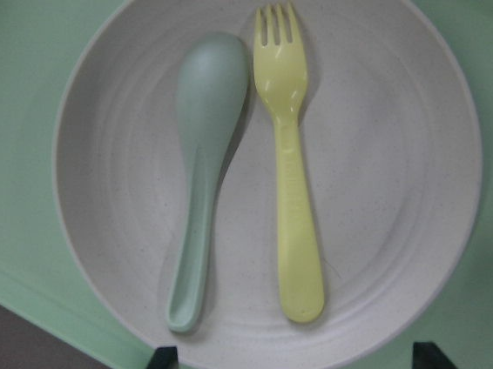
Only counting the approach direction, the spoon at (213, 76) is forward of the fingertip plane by 47 millimeters.
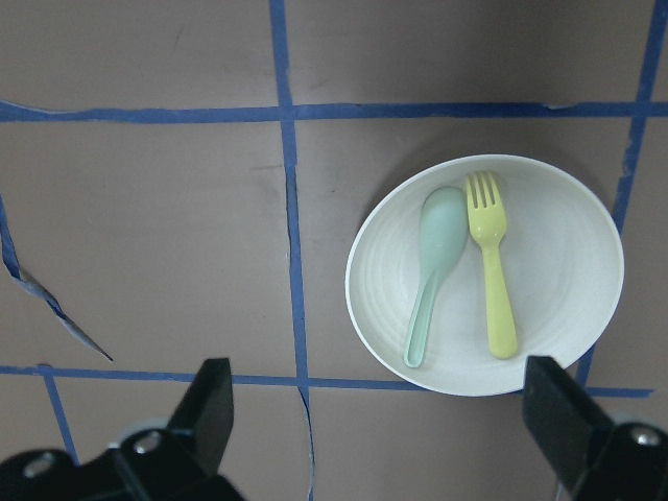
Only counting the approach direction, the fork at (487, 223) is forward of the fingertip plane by 174 millimeters.
